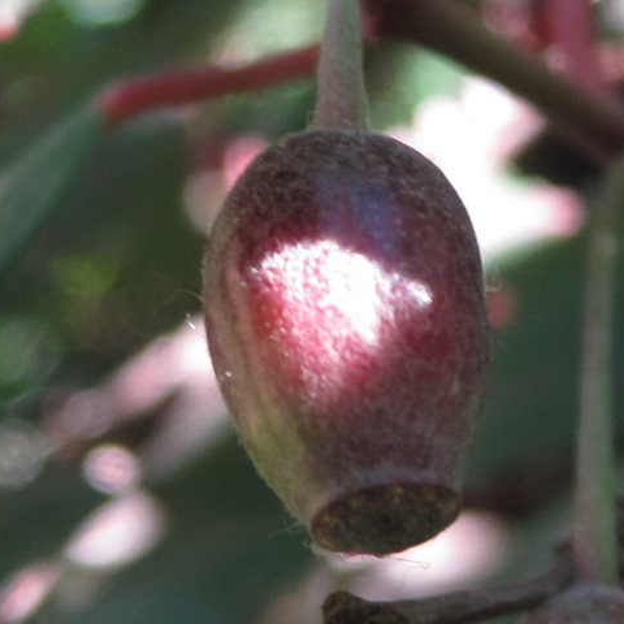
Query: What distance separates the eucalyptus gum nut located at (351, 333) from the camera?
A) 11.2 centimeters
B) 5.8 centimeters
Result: B)
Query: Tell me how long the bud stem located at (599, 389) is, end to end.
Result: 1.6 centimeters
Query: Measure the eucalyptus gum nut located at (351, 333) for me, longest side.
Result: 1.3 centimeters
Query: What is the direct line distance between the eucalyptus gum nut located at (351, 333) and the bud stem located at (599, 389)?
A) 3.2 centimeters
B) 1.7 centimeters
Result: B)
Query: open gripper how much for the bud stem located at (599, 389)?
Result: 0.1 centimeters
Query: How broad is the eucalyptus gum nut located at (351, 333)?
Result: 0.9 centimeters
